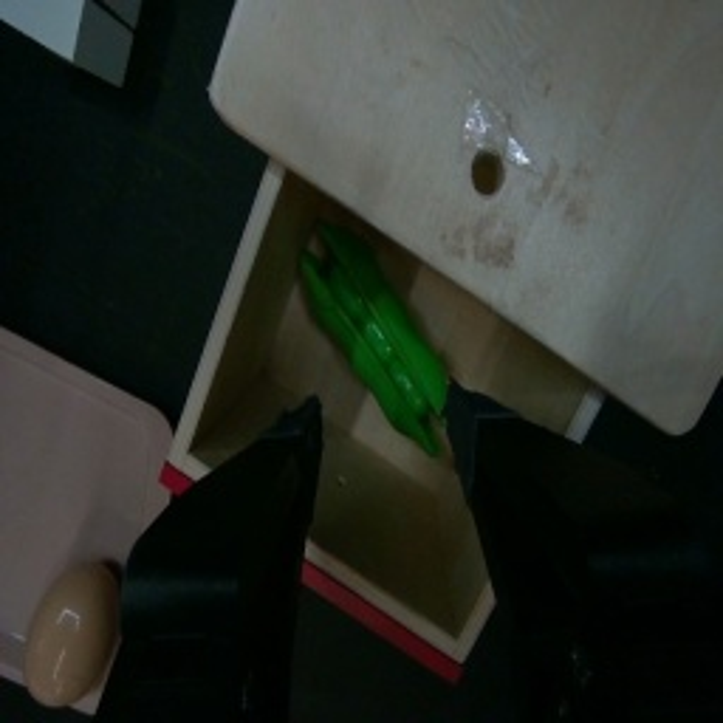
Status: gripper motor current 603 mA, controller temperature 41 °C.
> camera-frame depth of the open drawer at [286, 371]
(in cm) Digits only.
23.7
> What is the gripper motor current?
The gripper motor current is 603 mA.
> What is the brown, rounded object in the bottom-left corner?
An egg, possibly a toy one
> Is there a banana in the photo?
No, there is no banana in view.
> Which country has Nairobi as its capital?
Kenya
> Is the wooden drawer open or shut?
Open
